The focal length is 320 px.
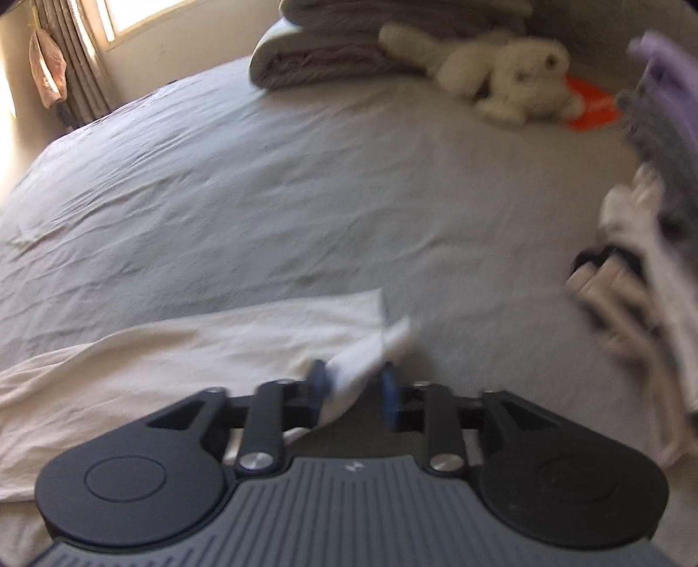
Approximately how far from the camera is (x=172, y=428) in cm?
7.0

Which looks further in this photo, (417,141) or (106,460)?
(417,141)

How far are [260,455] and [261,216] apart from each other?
26.1 centimetres

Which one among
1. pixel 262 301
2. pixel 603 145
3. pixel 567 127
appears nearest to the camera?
pixel 262 301

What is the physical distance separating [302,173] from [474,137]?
0.20 m

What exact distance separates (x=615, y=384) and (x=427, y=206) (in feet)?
0.67

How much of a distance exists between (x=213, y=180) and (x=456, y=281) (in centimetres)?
30.4

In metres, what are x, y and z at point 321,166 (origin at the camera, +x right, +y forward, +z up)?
(-0.032, 0.328, 0.131)

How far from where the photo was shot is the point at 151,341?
7.02 inches

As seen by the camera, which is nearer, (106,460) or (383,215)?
(106,460)

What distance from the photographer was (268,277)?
0.24 m

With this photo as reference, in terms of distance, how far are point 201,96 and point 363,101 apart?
0.56 m

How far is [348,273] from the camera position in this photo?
23.1 centimetres

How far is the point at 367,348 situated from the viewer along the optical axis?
15.2 cm

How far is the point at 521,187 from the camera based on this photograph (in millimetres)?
268

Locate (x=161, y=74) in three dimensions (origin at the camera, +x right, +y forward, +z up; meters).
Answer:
(-1.427, 1.715, 1.613)

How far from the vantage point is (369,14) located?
44.5 cm

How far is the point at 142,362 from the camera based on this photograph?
6.70 inches

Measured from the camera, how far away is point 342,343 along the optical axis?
166mm

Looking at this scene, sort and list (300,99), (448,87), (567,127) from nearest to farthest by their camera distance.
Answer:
(567,127) < (448,87) < (300,99)

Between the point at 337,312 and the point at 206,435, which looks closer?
the point at 206,435

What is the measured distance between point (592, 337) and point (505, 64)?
383mm

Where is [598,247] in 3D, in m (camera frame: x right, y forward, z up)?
(0.208, 0.214, 0.036)
